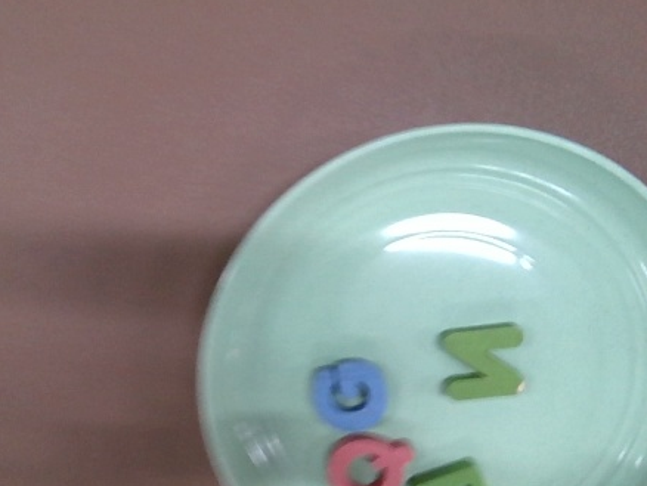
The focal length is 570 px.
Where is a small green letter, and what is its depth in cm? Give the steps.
Position in the image: (491, 377)
Edge pixels: (480, 326), (485, 396)
Span in pixels = sqrt((485 - 480)^2 + (396 - 326)^2) = 70 px
Physical span: about 2.9 cm
Depth = focal length * physical span / span in pixels = 570 * 2.9 / 70 = 23.6 cm
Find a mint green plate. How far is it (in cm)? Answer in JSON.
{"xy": [429, 232], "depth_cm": 23.4}
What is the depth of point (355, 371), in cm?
24.4
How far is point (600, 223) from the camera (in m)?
0.22
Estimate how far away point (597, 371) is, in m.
0.24
